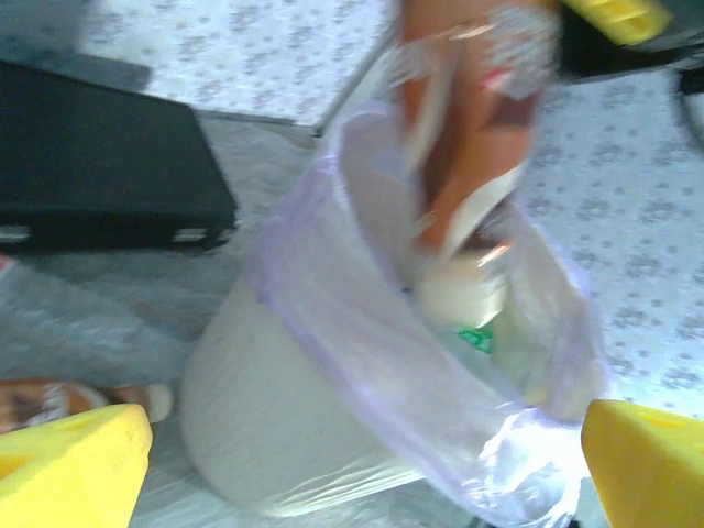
If I'm looking through this camera, how far away is pixel (525, 232) in inches? No need to be exact. Format: JSON
=> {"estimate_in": 15}
Along the viewing direction, how far away is the flat black box at (99, 166) in inches? No need to be exact. Format: JSON
=> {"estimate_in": 17}
Work out which of the bin wall at (276, 418) and pixel (521, 380) is closer to the camera. Format: JSON
=> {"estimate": "bin wall at (276, 418)"}
how far away is pixel (34, 271) from the camera in this shot
I need it in inches. No need to be exact. Format: JSON
=> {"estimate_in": 16}
How far is it from the bin wall at (276, 418) over to the flat black box at (99, 166) in inches? No need to be exact. Format: JSON
=> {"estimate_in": 13}
closer one? pixel (228, 471) / pixel (477, 200)
Format: JSON
=> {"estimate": "pixel (477, 200)"}
Pixel (519, 351) — depth in inches? No need to be exact. Format: JSON
=> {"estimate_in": 14}
Checking: how far is pixel (243, 508) from my camera right now in inches? No need to be exact. Format: JSON
=> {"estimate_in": 15}
